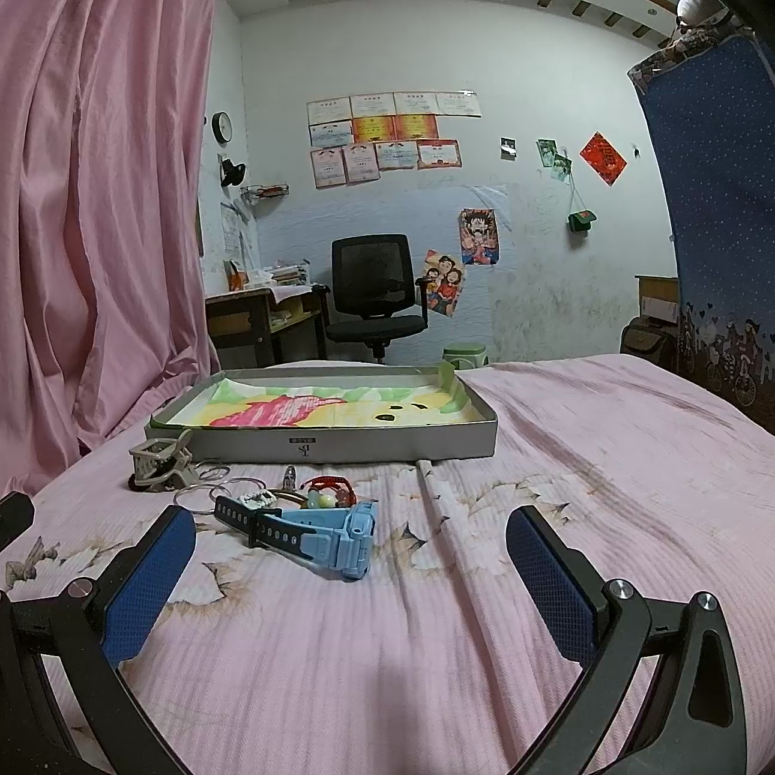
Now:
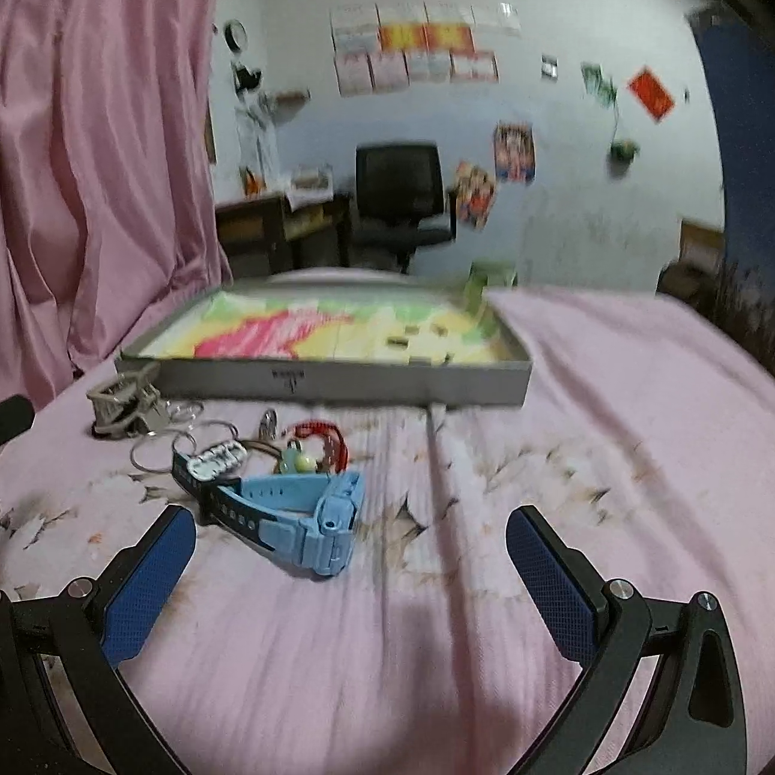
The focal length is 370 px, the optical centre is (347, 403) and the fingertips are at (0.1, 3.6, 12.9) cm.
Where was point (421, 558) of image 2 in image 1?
[425, 560]
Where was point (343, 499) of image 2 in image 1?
[365, 514]
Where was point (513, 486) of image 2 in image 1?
[490, 509]
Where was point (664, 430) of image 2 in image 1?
[616, 456]
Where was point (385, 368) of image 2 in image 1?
[380, 430]
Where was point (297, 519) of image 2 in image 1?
[331, 530]
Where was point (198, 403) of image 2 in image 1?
[223, 466]
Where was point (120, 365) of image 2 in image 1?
[149, 432]
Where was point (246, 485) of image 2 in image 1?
[284, 515]
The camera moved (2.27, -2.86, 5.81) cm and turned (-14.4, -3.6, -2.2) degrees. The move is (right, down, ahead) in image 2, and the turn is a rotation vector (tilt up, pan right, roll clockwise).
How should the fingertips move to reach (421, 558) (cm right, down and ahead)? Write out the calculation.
Match in image 1: (425, 560)
Lens distortion: small
With the camera's turn undone = (425, 560) rotated by (14.4, 3.6, 2.2) degrees = (439, 463)
Shift in y = 463 − 558 = -95 px
Pixels from centre = 463 − 403 = 60 px
Depth = (focal length × move down − pixels from centre × move ahead) ÷ shift = (370 × (-2.86) − 60 × 5.81) ÷ (-95) = (-1058.2 − 348.6) ÷ (-95) = -1406.8 ÷ (-95) = 14.8 cm
Right of the camera ≈ 3.2 cm
Down from the camera ≈ 6.7 cm
Offset = (right, down, depth) − fingertips = (3.2, 6.7, 14.8) − (0.1, 3.6, 12.9) = (3.1, 3.1, 1.9) cm
Between the fingers? no
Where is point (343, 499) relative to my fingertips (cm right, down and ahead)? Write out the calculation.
Match in image 1: (365, 514)
Lens distortion: small
With the camera's turn undone = (365, 514) rotated by (14.4, 3.6, 2.2) degrees = (385, 419)
Shift in y = 419 − 499 = -80 px
Pixels from centre = 419 − 403 = 16 px
Depth = (focal length × move down − pixels from centre × move ahead) ÷ shift = (370 × (-2.86) − 16 × 5.81) ÷ (-80) = (-1058.2 − 92.96) ÷ (-80) = -1151.16 ÷ (-80) = 14.4 cm
Right of the camera = (x − centre x) × depth ÷ focal length = (343 − 347) × 14.4 ÷ 370 = -0.2 cm
Down from the camera = (y − centre y) × depth ÷ focal length = (499 − 403) × 14.4 ÷ 370 = 3.7 cm
Offset = (right, down, depth) − fingertips = (-0.2, 3.7, 14.4) − (0.1, 3.6, 12.9) = (-0.3, 0.1, 1.5) cm
Between the fingers? maybe
